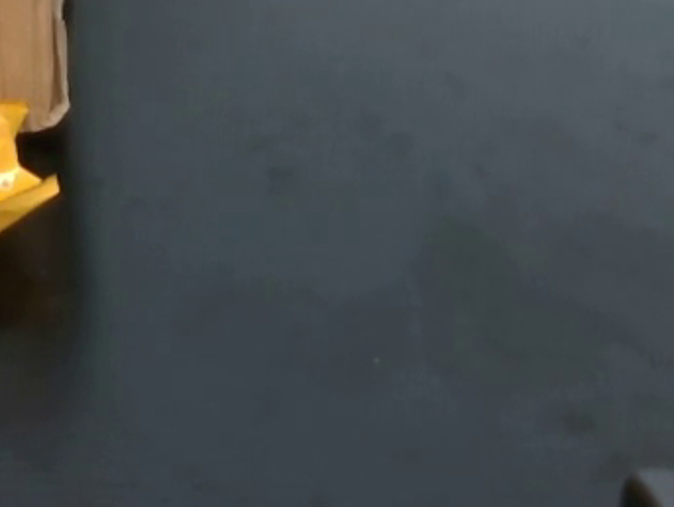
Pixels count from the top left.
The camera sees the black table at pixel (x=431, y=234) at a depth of forty-eight centimetres.
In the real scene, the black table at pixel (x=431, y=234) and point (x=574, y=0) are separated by twenty-one centimetres, point to point.
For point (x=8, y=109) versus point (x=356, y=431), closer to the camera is point (x=356, y=431).
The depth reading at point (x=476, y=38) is fifty-nine centimetres.
